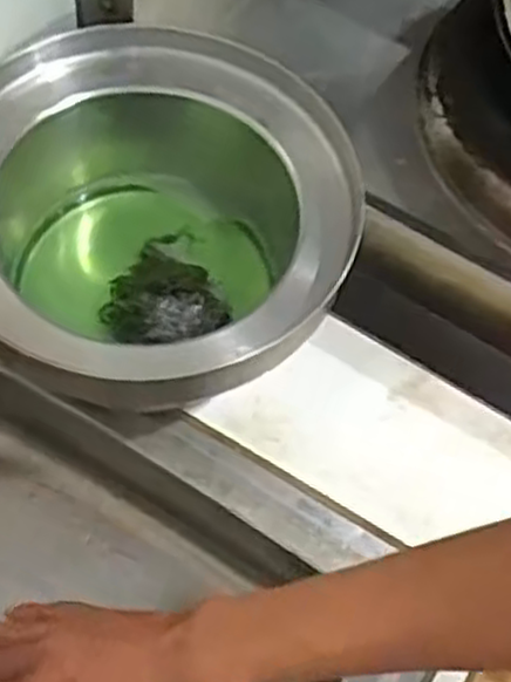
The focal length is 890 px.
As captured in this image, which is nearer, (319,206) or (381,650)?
(381,650)

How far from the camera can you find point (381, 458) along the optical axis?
2.309 ft

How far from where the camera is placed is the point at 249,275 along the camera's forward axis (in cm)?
77.8

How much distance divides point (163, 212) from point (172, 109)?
85 mm

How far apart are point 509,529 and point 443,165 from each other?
479 mm

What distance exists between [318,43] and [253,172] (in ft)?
0.689

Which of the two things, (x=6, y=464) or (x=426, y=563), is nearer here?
(x=426, y=563)

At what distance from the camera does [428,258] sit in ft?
2.376

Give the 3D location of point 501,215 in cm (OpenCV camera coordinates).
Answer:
(20.3, -10.3, 76.7)

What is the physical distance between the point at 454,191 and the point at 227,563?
0.373m

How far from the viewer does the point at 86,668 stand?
43.4 centimetres

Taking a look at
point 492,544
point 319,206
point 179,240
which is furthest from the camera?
point 179,240

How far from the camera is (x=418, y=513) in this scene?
676 millimetres

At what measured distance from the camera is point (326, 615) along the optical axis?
1.298 ft

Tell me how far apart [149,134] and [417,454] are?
362mm

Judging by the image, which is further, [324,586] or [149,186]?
[149,186]

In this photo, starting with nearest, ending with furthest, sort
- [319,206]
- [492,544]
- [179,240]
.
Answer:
[492,544] < [319,206] < [179,240]

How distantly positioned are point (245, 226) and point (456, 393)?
22.6cm

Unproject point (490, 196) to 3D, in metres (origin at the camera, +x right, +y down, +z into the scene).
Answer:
(0.194, -0.119, 0.769)

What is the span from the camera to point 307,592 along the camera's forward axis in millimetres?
405

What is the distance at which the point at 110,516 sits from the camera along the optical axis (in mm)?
785

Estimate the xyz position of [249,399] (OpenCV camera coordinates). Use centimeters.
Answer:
(-0.5, 4.7, 71.3)

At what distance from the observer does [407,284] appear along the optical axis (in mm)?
757
